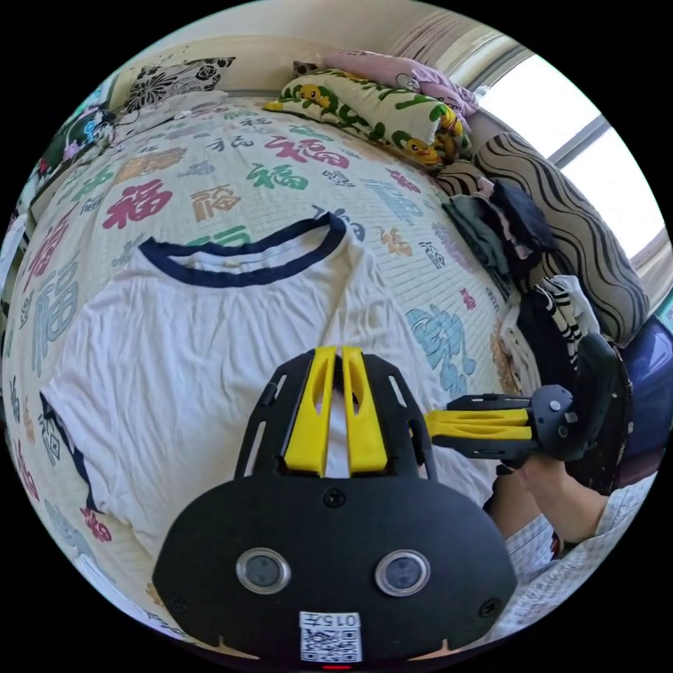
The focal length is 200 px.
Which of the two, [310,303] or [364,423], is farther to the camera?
[310,303]

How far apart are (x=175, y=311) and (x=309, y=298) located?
0.126 metres

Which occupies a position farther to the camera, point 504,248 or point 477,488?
point 504,248

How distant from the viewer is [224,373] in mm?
139

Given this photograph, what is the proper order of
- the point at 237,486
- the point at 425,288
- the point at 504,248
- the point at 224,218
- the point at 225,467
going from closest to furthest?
the point at 237,486 → the point at 225,467 → the point at 224,218 → the point at 425,288 → the point at 504,248

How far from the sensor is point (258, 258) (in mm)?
178

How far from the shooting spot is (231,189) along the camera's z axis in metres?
0.196

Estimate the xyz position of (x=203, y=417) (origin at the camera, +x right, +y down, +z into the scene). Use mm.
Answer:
(-103, 56, 123)

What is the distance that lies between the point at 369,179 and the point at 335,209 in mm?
189

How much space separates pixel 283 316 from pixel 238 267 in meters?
0.069

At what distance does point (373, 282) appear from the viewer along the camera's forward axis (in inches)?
8.73

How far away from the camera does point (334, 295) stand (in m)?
0.196

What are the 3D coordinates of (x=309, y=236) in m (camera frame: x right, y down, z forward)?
(-0.034, -0.124, 0.207)

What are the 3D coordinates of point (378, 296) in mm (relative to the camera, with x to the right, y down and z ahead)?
(45, -54, 218)

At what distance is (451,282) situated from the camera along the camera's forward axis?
0.298 meters

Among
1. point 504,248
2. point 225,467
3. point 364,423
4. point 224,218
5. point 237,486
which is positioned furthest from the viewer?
point 504,248

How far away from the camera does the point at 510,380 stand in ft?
0.965

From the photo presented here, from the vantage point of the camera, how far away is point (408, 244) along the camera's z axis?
282 mm

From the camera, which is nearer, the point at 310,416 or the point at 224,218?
the point at 310,416

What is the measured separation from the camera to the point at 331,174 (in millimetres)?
283

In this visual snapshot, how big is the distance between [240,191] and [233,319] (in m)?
0.196

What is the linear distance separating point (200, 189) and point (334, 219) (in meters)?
0.199

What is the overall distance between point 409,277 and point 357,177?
26.3cm
